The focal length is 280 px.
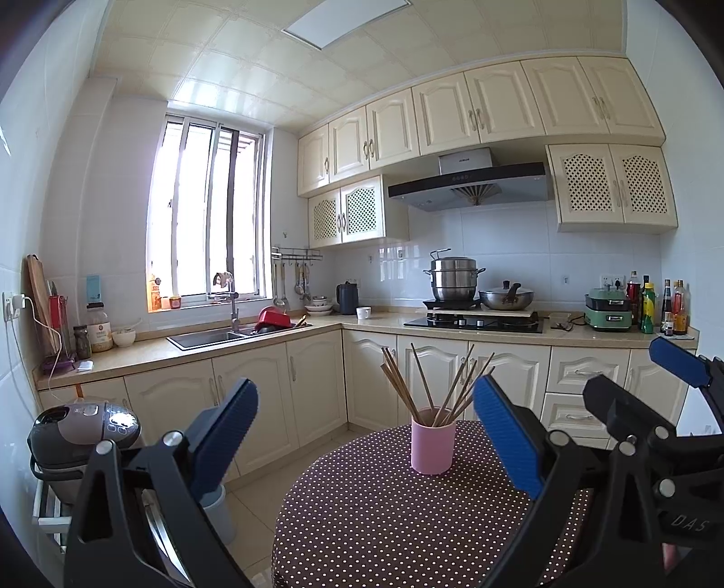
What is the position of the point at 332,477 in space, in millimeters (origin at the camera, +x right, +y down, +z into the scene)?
(-58, 317, 437)

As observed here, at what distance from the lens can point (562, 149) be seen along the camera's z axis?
1034mm

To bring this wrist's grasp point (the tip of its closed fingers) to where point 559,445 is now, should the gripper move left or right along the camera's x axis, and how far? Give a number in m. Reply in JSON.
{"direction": "right", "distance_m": 0.061}

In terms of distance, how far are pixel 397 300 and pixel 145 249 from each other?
1.81m

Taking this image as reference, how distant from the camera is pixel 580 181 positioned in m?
1.01

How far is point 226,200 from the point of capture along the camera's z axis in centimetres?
174.1

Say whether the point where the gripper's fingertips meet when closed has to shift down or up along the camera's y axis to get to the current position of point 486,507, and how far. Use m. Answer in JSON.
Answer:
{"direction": "down", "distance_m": 0.282}

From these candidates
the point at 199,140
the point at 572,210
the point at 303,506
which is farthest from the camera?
the point at 199,140

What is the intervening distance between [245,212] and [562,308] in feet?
7.51

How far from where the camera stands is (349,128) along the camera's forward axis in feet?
5.72

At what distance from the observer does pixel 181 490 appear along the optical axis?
0.158 feet

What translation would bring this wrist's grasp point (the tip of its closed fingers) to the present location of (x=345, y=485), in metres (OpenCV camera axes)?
(-0.034, 0.284, 0.286)

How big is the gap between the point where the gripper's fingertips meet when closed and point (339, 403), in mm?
1730

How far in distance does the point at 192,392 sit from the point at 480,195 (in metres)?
1.78

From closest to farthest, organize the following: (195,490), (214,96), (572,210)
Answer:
(195,490), (572,210), (214,96)

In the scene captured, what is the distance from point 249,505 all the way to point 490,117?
2336mm

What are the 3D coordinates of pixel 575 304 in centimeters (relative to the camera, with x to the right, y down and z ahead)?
(129.0, 0.4, 135.3)

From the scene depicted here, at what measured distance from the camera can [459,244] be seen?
180.8cm

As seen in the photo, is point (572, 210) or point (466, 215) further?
point (466, 215)

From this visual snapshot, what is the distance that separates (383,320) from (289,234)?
3.360ft

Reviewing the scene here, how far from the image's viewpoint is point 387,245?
2173mm

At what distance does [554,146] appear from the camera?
1055mm

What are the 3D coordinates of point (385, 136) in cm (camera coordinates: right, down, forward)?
(13.6, -108.1, 157.0)

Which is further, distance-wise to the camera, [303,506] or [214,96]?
[214,96]

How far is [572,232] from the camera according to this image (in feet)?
4.31

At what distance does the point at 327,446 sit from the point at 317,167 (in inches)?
78.78

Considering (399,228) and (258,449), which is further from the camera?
(399,228)
